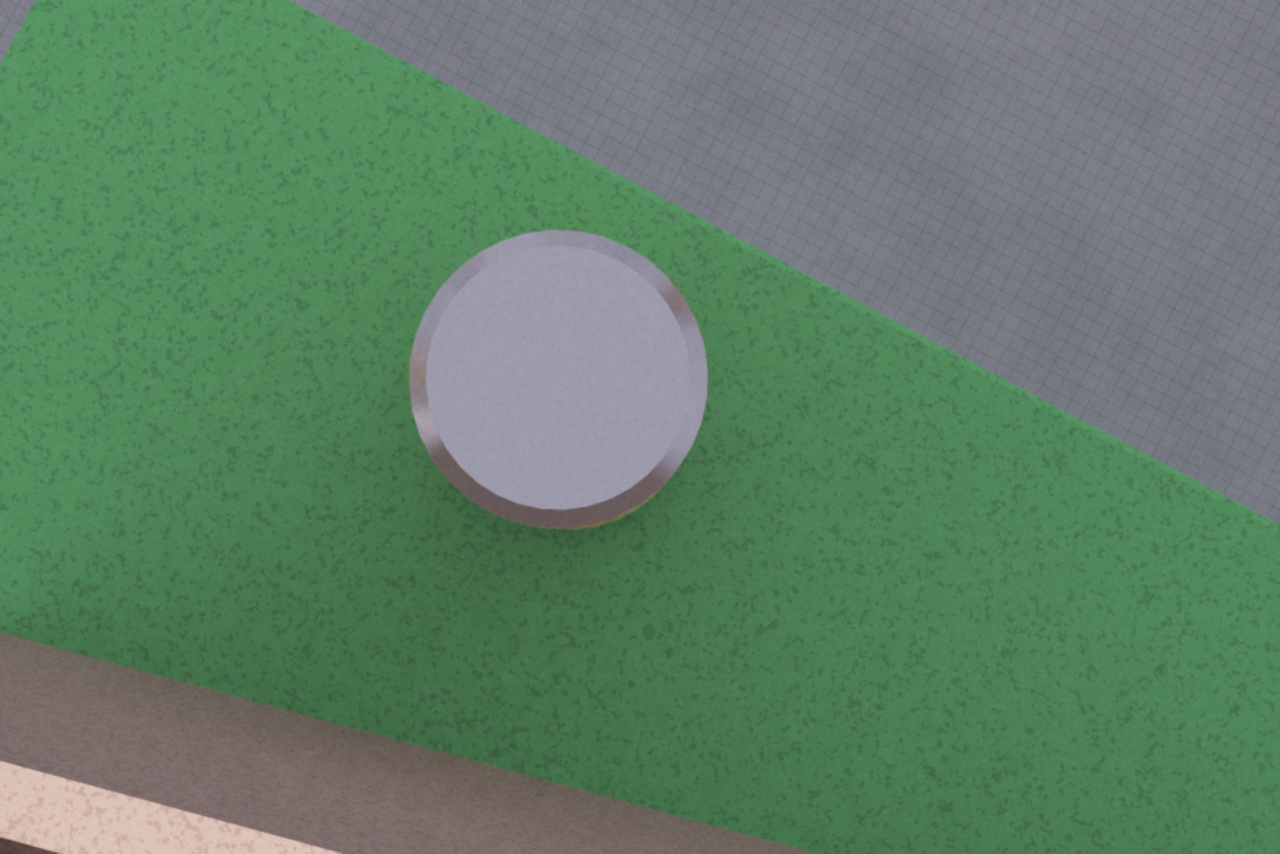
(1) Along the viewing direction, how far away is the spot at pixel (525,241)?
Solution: Relative to the camera, the spot at pixel (525,241) sits at a depth of 22in.
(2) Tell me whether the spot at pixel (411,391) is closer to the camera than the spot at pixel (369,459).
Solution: Yes
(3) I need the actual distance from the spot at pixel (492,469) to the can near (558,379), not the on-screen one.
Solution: The direct distance between the spot at pixel (492,469) and the can near (558,379) works out to 1in.
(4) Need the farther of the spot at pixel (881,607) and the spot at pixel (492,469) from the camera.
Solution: Between the spot at pixel (492,469) and the spot at pixel (881,607), the one that lies farther from the camera is the spot at pixel (881,607).
